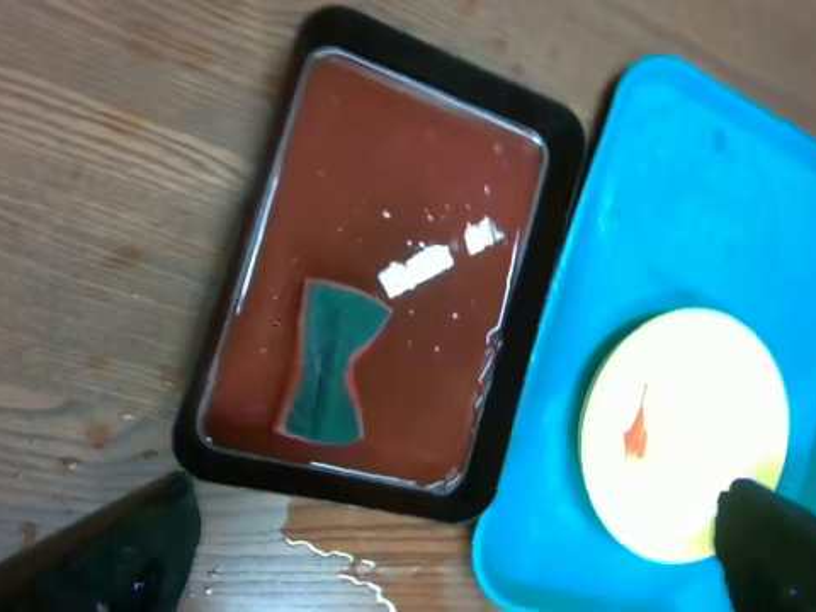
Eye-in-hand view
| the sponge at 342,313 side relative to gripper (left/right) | left |
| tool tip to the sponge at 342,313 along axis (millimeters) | 236 |
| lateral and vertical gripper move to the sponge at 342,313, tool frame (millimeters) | 72 left and 83 down |
